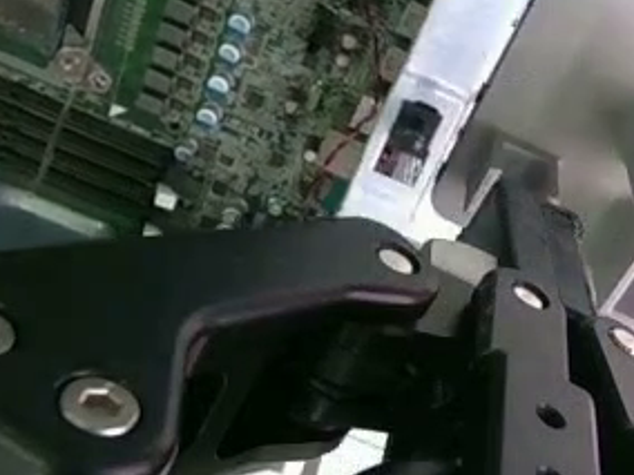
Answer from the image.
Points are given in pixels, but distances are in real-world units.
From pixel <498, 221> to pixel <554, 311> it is 3.4 cm.
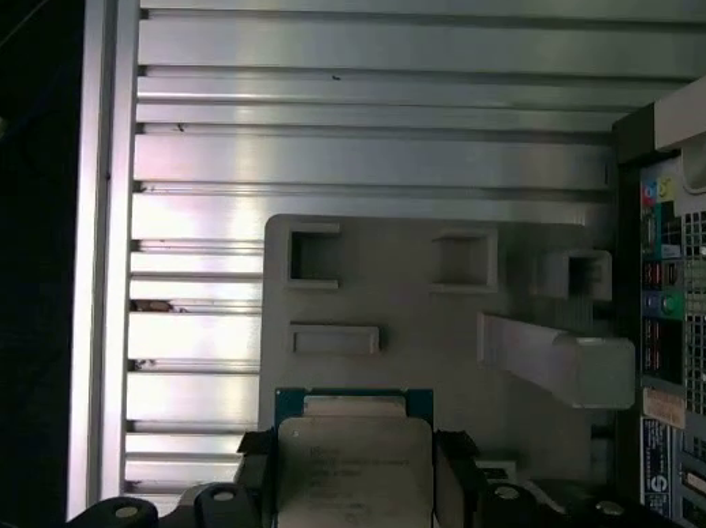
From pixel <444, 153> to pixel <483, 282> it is 9.4 cm.
